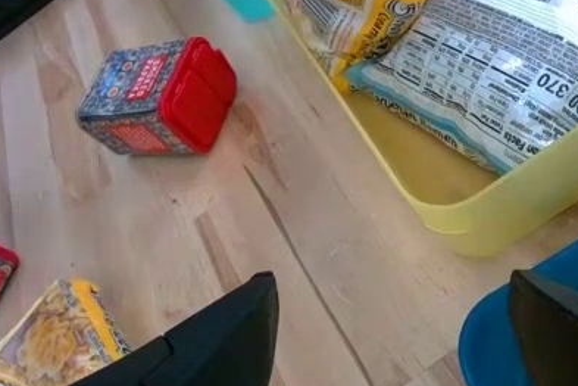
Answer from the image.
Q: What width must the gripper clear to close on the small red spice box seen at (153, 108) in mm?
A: approximately 96 millimetres
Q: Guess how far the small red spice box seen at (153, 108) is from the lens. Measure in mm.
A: approximately 281 millimetres
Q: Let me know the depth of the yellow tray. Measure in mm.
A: approximately 164 millimetres
